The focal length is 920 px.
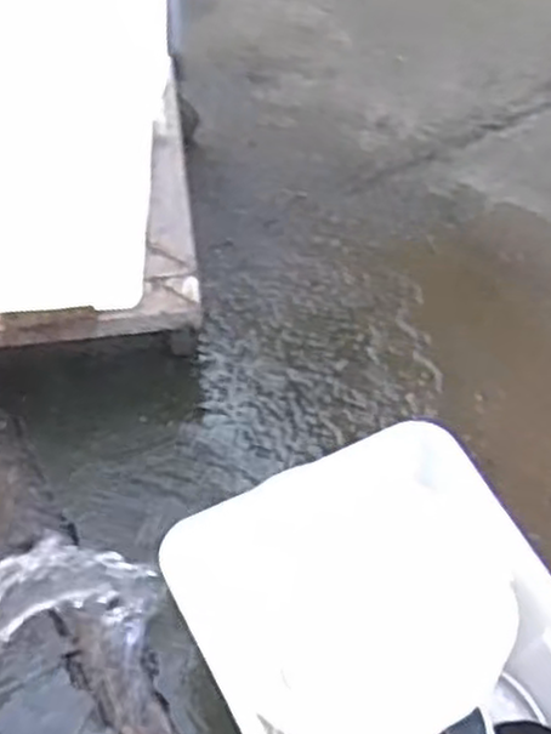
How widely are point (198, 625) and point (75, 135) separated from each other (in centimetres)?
70.4

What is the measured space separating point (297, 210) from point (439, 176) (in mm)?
261

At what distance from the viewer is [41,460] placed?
1.385 meters

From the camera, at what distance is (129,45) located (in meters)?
1.311

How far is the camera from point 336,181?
169.2 cm

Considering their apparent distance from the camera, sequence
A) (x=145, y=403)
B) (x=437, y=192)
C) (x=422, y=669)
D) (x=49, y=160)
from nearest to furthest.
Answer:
(x=422, y=669), (x=49, y=160), (x=145, y=403), (x=437, y=192)

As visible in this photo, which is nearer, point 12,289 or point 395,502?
point 395,502

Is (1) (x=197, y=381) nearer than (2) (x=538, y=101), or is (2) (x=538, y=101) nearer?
(1) (x=197, y=381)

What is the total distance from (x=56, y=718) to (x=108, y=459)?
0.396 m

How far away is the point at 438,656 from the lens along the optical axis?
1.050 metres

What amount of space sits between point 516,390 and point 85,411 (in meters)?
0.672

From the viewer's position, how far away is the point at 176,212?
148.3cm

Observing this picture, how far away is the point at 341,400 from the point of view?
4.782 ft

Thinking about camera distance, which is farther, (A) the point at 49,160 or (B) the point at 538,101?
(B) the point at 538,101

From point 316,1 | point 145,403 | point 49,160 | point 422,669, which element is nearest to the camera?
point 422,669

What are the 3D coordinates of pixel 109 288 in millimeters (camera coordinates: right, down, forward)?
(-244, -114, 1359)

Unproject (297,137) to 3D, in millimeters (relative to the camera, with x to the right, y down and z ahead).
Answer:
(38, -413, 1739)

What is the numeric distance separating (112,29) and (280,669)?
2.893ft

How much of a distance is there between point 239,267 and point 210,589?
0.669 metres

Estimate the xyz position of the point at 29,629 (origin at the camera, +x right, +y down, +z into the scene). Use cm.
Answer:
(-34.0, 36.3, 123.1)

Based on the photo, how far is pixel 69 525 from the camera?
131.6 centimetres

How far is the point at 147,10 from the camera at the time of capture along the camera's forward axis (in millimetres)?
1306

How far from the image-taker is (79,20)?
50.88 inches
